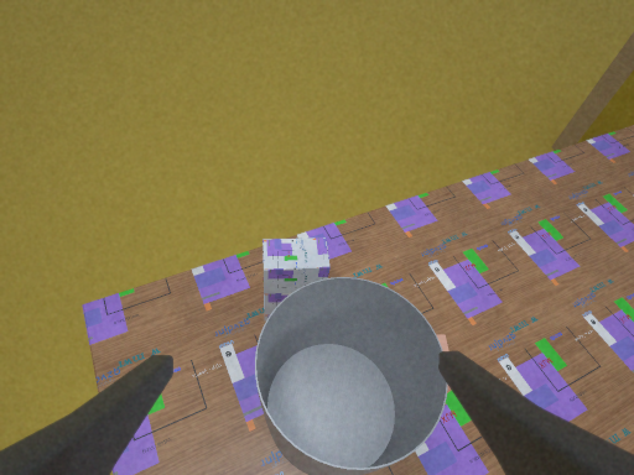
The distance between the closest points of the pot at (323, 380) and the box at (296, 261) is 1.1 in.
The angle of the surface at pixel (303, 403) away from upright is 90 degrees.
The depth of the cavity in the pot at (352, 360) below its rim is 5.5 in.
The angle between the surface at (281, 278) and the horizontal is 90 degrees.
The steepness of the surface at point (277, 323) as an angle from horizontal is 87 degrees.
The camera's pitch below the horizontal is 53 degrees.
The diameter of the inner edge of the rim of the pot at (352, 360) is 6.2 in.
